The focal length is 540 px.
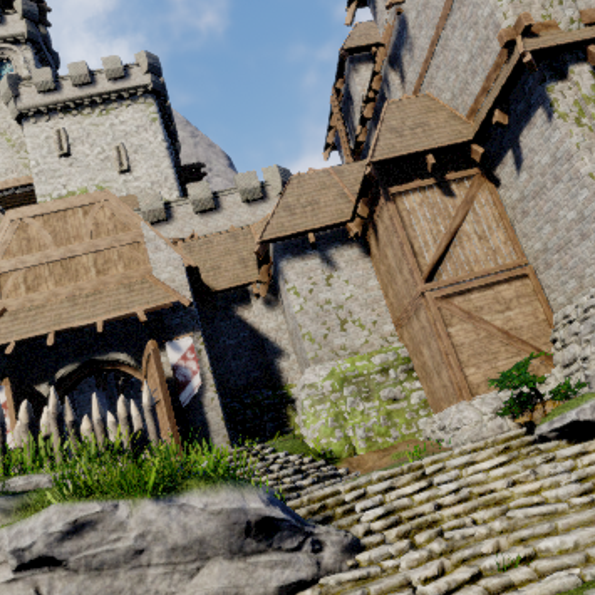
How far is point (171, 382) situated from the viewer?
15.6 metres

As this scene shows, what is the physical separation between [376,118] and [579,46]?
11028mm

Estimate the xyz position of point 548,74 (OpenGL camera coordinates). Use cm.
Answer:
(564, 492, -1223)

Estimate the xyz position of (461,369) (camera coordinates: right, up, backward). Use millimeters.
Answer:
(4020, -1791, -12827)

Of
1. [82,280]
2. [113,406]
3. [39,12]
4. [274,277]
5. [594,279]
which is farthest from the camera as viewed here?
[39,12]

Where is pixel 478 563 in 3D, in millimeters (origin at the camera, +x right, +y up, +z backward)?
(2664, -3922, -7484)

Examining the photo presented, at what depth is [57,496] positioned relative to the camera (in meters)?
7.05

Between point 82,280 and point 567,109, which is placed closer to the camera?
point 567,109

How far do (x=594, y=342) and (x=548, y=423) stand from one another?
8.58 feet

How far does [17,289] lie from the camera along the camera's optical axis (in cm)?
1618

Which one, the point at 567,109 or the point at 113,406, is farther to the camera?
the point at 113,406

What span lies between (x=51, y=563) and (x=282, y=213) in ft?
42.1

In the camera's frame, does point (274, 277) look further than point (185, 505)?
Yes

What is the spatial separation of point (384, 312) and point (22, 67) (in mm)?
43141

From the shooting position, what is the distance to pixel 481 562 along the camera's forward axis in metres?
7.48

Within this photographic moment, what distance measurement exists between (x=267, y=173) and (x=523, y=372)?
26758 mm

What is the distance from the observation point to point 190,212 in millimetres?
33659

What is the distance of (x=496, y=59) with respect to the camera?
535 inches

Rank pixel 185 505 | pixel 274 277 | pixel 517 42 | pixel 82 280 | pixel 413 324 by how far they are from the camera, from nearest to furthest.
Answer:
pixel 185 505 → pixel 517 42 → pixel 413 324 → pixel 82 280 → pixel 274 277

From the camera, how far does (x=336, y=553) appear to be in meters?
7.87

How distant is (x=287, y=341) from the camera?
1886cm

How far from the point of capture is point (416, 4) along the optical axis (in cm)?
1705

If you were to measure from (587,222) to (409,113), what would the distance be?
680 cm
